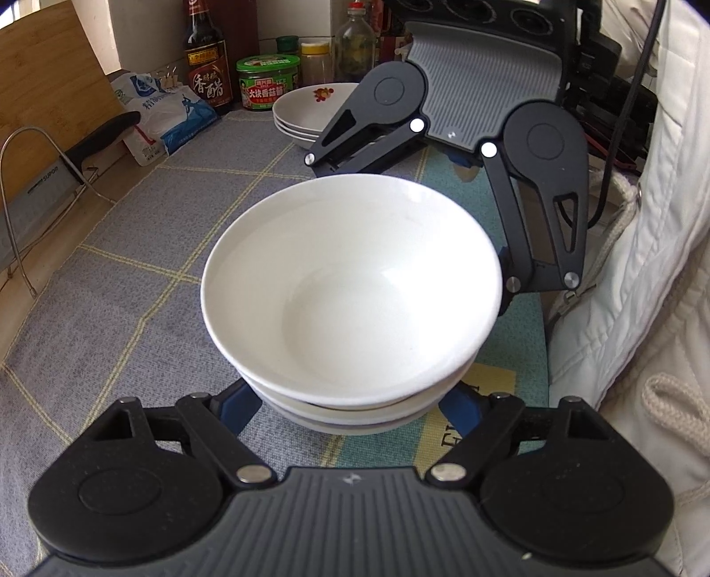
Looking through the camera, pixel (x=328, y=69) is about 18.7 inches away.
Pixel (x=192, y=155) lies at a distance from pixel (x=357, y=226) of about 12.8 inches.
Pixel (x=551, y=194) is at a depth of 4.8 inches.
Compared with pixel (x=357, y=226), pixel (x=151, y=242) is farther from the lens by 4.2 inches.
Looking through the camera, pixel (x=402, y=374) is about 5.2 inches away.
Subtracting the depth of pixel (x=137, y=364) from that of pixel (x=192, y=155) gives 6.8 inches.
